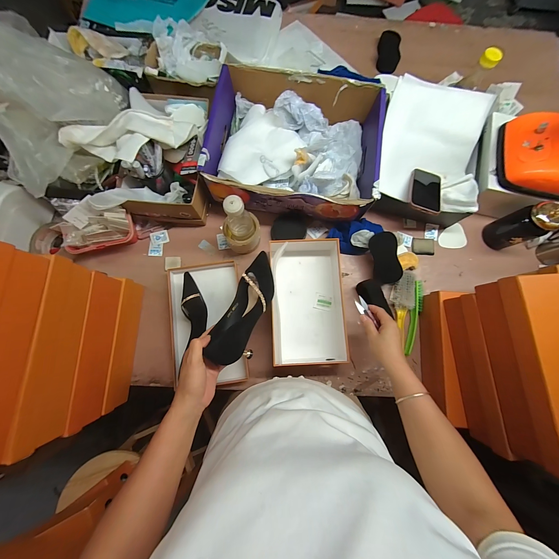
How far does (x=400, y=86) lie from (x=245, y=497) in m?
0.870

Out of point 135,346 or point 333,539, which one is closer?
point 333,539

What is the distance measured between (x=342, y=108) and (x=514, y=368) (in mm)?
688

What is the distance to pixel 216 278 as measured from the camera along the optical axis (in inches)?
24.68

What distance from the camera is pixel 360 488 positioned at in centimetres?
21.9

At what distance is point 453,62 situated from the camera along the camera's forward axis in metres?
0.820

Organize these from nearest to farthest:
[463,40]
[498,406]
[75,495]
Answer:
[498,406], [75,495], [463,40]

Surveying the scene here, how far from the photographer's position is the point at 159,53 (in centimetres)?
66.5

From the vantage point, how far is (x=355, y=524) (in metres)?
0.193

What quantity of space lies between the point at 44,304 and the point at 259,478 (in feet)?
1.287

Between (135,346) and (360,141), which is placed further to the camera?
(360,141)

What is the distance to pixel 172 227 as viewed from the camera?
67.1 cm

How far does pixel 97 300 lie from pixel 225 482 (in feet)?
1.374

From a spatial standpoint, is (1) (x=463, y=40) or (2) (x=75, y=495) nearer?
(2) (x=75, y=495)

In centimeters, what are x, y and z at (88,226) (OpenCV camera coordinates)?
(-46.9, -13.0, 59.8)

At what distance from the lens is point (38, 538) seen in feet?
1.468

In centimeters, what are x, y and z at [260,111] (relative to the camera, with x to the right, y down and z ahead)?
(-5.2, -45.6, 66.2)

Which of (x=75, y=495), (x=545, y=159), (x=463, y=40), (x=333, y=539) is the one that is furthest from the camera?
(x=463, y=40)

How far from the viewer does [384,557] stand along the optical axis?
174 mm

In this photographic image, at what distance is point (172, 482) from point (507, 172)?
2.961 ft

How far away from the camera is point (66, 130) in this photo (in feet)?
1.693

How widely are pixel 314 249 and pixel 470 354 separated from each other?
1.318 feet

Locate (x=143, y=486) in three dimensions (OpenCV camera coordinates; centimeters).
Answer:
(-17.3, 26.3, 31.0)
